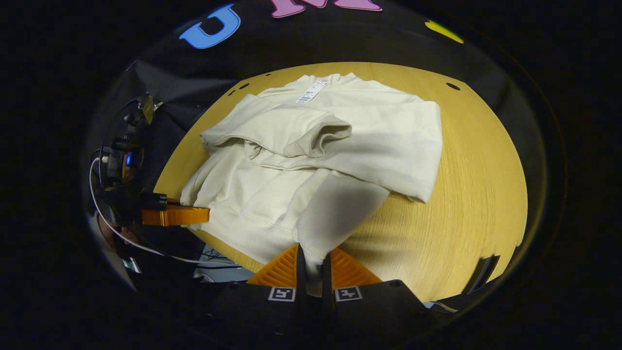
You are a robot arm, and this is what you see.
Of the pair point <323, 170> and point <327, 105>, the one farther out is point <327, 105>.
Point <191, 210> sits 6.6 inches from the camera.
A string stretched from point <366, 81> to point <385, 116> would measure 7.1 inches.
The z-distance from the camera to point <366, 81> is 12.1 inches.
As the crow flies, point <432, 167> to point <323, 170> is 5.6 inches.
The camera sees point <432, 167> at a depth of 5.9 inches.
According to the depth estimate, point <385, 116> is 8.9 inches from the camera.
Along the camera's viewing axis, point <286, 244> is 6.3 inches out.
